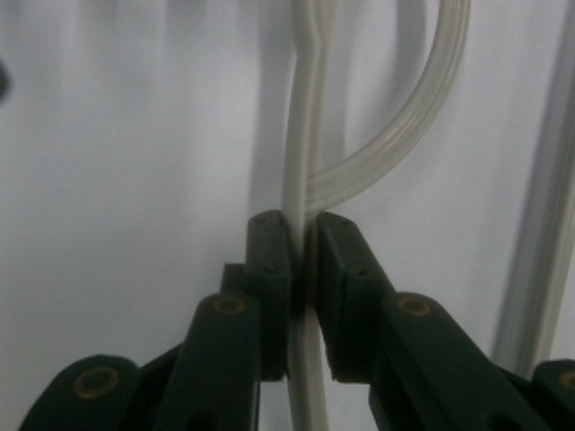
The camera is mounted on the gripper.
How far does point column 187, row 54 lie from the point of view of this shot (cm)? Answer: Around 12.5 cm
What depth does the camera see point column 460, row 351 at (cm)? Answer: Around 5.9 cm
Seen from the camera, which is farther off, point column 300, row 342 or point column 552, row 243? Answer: Point column 552, row 243
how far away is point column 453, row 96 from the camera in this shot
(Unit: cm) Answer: Around 14.0 cm
